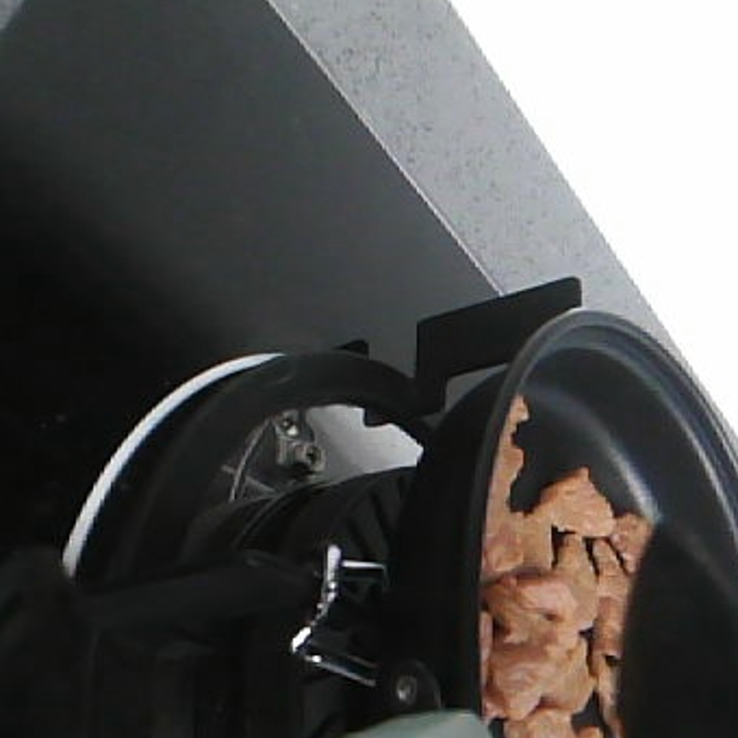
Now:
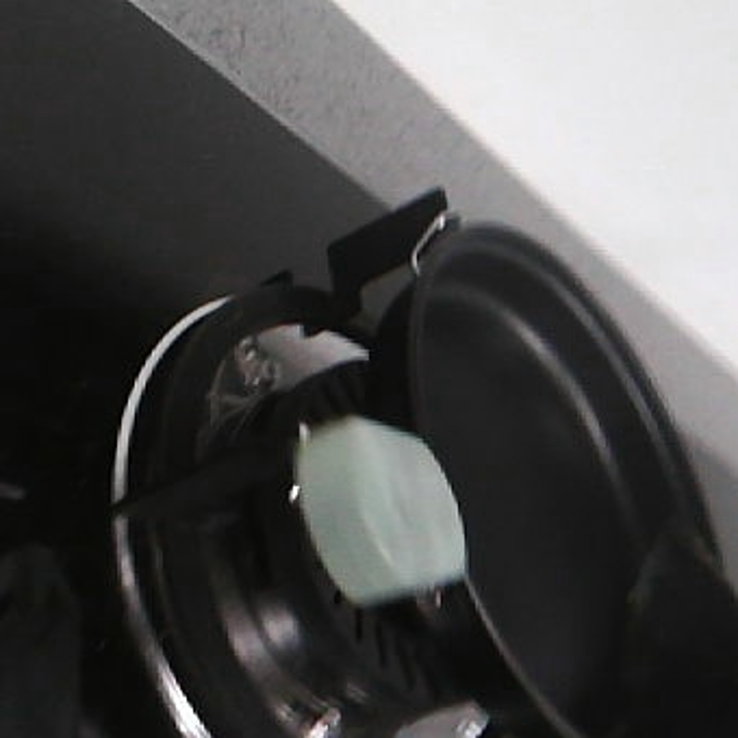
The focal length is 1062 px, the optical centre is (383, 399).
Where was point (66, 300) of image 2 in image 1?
[73, 306]
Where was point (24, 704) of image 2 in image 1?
on the gripper
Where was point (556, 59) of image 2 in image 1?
[725, 178]
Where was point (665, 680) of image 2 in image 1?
on the gripper
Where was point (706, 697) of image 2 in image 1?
on the gripper
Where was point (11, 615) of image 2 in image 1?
on the gripper
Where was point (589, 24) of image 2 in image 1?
out of view
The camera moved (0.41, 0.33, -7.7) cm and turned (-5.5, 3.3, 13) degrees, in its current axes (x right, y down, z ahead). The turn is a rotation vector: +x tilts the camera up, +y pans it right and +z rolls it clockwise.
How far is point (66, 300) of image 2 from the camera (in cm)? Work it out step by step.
Same point in image 1: (73, 306)
Lens distortion: small
Without the rotation = (73, 306) rotated by (5.5, -3.3, -13) degrees = (-23, 282)
Parallax in x = -23 − 66 = -89 px
Pixels from centre = -23 − 383 = -406 px
Depth = (focal length × move right − pixels from centre × move ahead) ÷ parallax = (1062 × 0.41 − (-406) × (-7.7)) ÷ (-89) = (435.42 − 3126.2) ÷ (-89) = -2690.78 ÷ (-89) = 30.2 cm
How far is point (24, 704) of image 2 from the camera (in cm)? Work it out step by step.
Same point in image 1: it moves with the camera, so can't triangulate
Depth ≈ 9.9 cm
